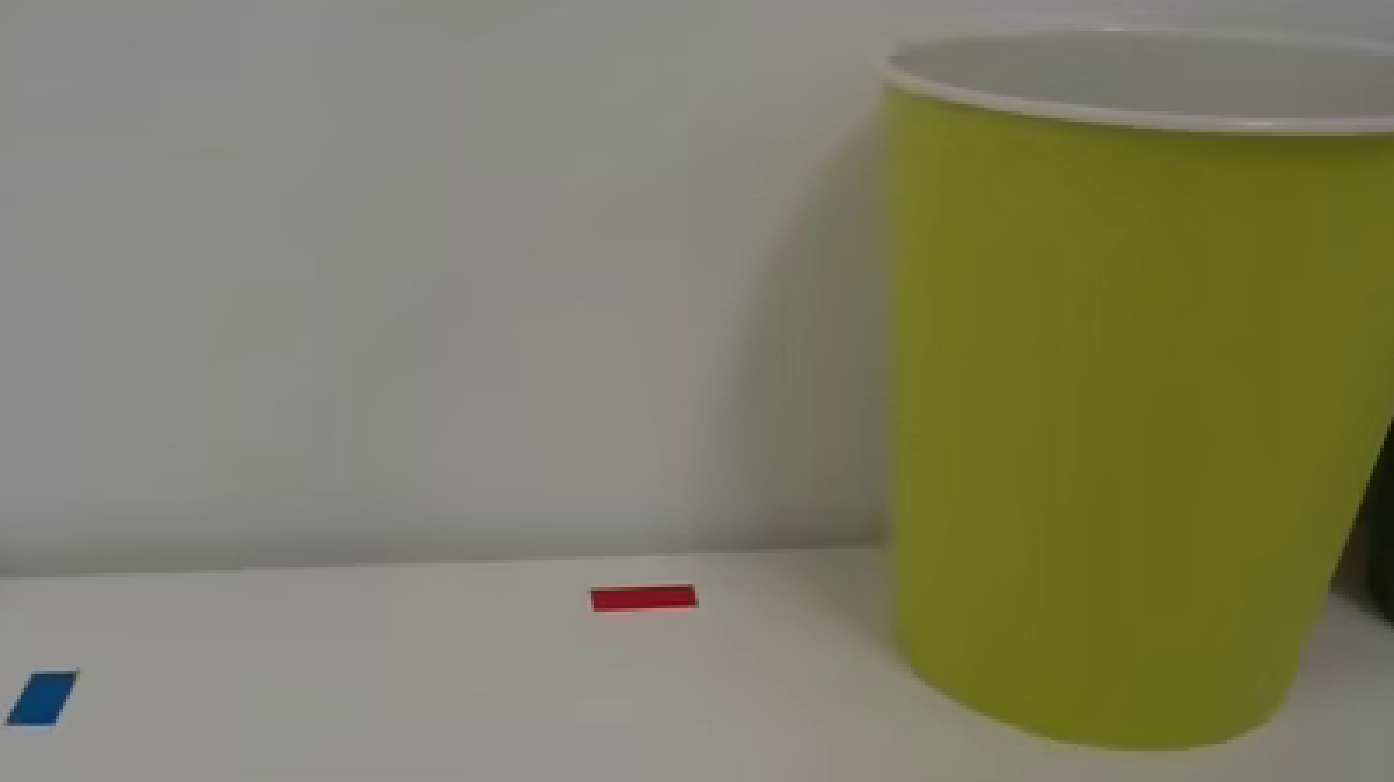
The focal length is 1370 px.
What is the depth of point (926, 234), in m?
0.454
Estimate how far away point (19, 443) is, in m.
0.612
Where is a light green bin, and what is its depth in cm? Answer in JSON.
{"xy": [1141, 377], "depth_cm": 42.2}
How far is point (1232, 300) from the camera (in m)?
0.401
